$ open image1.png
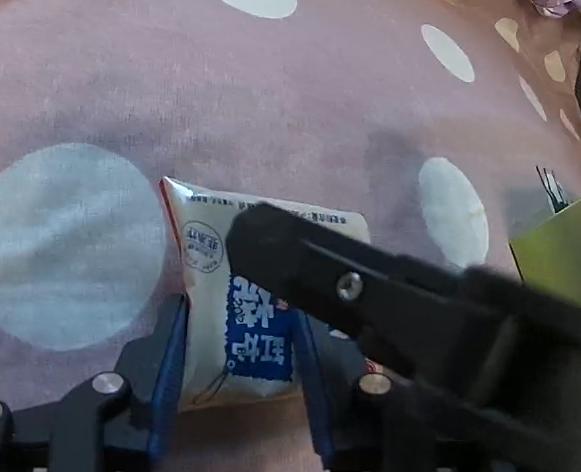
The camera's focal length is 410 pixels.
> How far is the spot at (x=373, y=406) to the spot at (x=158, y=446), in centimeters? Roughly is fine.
Approx. 4 cm
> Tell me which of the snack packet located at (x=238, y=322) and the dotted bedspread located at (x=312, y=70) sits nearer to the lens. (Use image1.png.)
The snack packet
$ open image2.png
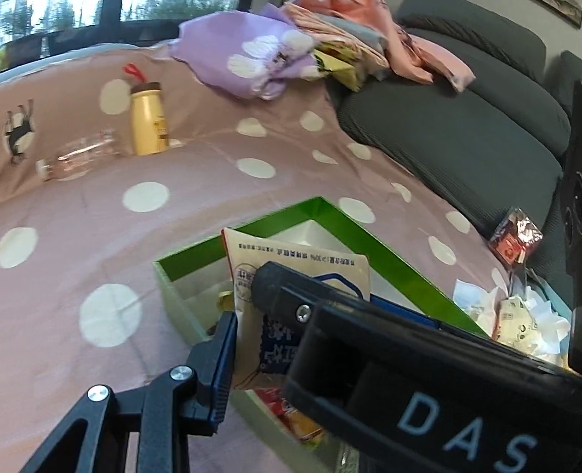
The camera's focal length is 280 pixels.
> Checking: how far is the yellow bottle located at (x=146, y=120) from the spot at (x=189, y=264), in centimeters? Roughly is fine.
Approx. 35 cm
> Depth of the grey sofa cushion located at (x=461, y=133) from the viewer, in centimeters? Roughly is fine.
Approx. 61 cm
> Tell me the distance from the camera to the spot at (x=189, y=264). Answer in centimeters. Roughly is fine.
Approx. 23 cm
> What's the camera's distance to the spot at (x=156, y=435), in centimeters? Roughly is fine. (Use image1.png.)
Approx. 7 cm
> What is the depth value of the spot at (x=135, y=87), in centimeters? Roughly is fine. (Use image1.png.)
Approx. 15 cm
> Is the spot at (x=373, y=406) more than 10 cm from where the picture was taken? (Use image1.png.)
No
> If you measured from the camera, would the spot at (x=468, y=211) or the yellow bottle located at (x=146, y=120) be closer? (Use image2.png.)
The yellow bottle located at (x=146, y=120)
